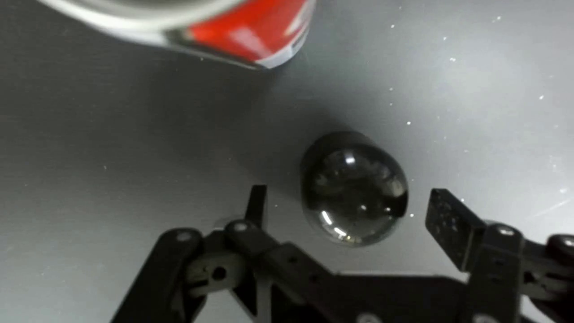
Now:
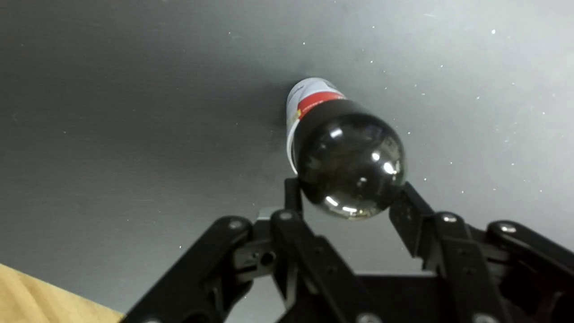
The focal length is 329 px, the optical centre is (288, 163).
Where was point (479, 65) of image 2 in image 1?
[561, 38]
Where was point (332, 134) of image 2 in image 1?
moved
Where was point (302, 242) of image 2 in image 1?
on the gripper
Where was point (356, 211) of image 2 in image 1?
moved
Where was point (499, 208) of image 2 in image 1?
hidden
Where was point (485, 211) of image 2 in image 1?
hidden
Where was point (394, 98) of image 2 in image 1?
[401, 49]
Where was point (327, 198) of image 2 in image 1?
moved
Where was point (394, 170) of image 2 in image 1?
moved
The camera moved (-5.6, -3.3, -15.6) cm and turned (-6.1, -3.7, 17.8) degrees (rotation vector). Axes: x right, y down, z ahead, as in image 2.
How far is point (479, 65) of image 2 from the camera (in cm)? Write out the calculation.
Match in image 1: (561, 38)
Lens distortion: small
Without the rotation = (561, 38) rotated by (6.1, 3.7, -17.8) degrees = (553, -105)
Disparity in y = -105 - 65 = -170 px
Pixels from centre = -105 - 163 = -268 px
Depth = (focal length · move down - pixels from centre · move ahead) / disparity = (329 · (-3.3) - (-268) · (-15.6)) / (-170) = (-1085.7 - 4180.8) / (-170) = -5266.5 / (-170) = 31.0 cm
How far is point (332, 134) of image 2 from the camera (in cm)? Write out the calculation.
Match in image 1: it moved, so can't triangulate
Depth by eye ≈ 14.3 cm
